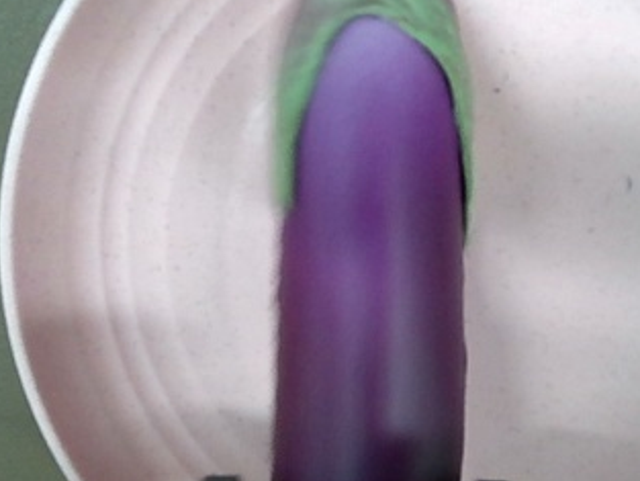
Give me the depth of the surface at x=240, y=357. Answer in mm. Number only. 192
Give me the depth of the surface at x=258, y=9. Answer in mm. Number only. 170
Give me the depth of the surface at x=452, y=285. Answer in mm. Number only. 149
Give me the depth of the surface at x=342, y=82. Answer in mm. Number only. 144
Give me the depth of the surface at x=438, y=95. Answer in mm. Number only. 145
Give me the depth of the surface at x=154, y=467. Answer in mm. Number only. 188
